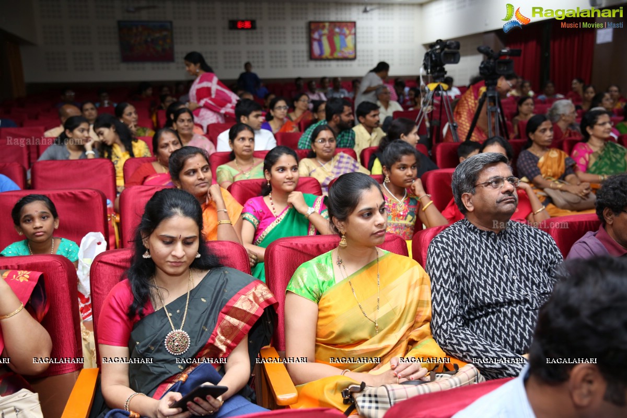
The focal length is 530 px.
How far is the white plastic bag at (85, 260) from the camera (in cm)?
224.0
